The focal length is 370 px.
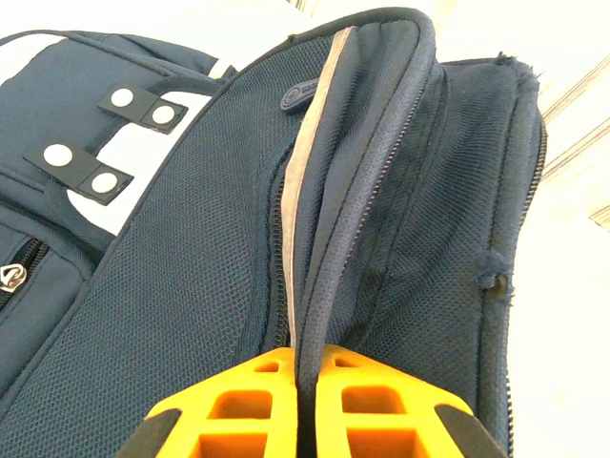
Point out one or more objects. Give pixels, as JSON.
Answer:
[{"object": "backpack", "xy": [191, 268]}]

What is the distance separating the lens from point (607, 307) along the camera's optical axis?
1.486 feet

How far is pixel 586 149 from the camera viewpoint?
0.546 metres

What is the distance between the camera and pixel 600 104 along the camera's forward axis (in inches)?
19.77

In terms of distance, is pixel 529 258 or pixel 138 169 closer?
pixel 138 169

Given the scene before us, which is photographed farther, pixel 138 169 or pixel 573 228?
pixel 573 228

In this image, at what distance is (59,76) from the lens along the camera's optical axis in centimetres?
28.7

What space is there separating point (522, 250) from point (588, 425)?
0.190 m

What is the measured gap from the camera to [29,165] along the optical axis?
24.8 cm

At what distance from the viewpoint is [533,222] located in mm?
493

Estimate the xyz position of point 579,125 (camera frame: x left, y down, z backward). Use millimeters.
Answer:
(-401, -149, -533)

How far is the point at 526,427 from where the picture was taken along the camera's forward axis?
0.332m

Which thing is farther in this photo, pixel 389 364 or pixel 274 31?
pixel 274 31

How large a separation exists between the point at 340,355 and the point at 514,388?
0.351 meters

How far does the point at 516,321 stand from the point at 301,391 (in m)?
0.399

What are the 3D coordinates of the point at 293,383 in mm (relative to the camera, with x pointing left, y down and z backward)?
(2, 30, -72)

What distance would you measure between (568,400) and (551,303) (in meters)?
0.106

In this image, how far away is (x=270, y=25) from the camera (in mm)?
540
